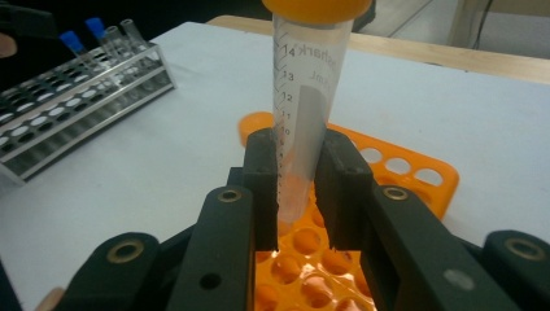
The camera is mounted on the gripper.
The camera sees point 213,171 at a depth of 31 centimeters.
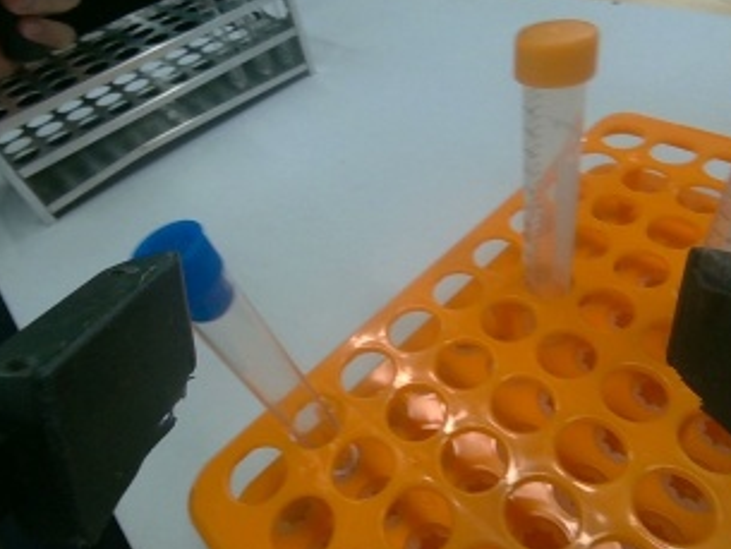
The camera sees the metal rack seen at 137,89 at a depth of 39 centimeters.
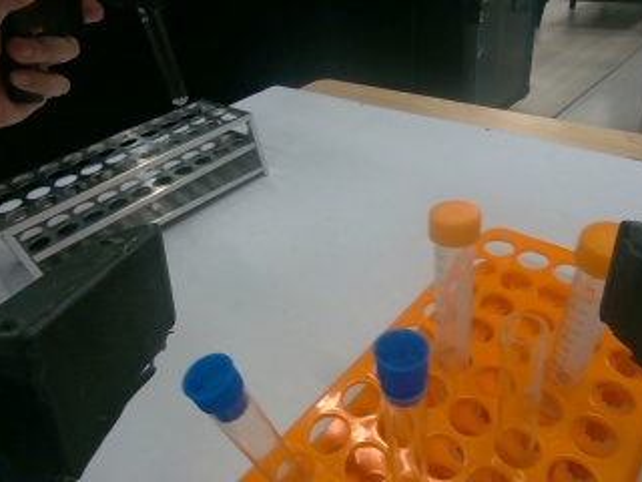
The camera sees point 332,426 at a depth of 20 centimeters.
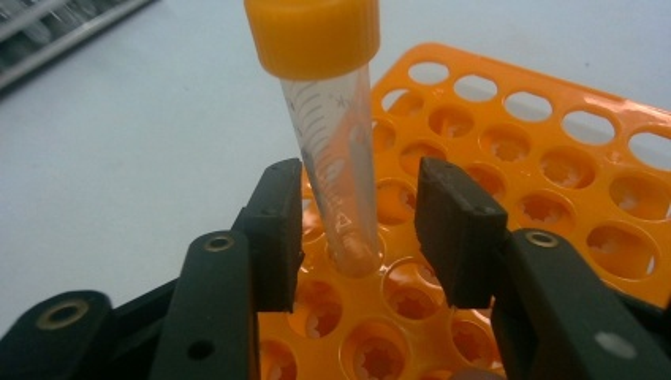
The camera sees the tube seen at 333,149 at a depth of 7 centimeters.
